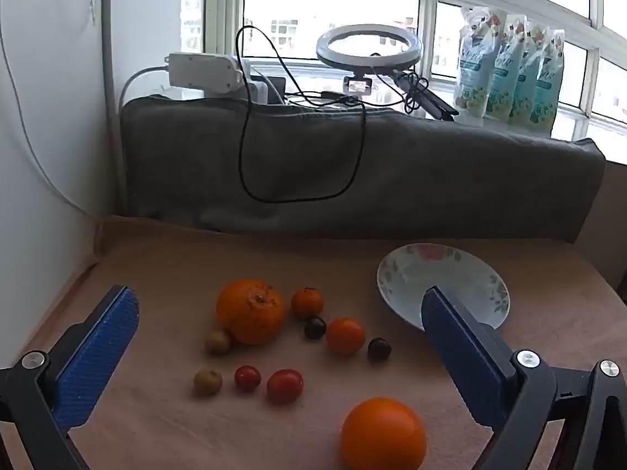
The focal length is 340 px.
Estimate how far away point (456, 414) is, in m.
0.23
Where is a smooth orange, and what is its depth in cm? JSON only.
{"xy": [383, 438], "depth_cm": 18.1}
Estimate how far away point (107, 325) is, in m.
0.08
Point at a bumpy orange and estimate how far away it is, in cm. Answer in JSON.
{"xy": [249, 311], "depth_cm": 31.6}
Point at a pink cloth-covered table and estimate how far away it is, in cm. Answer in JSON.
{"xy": [231, 446], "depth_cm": 21.8}
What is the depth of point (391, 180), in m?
0.43
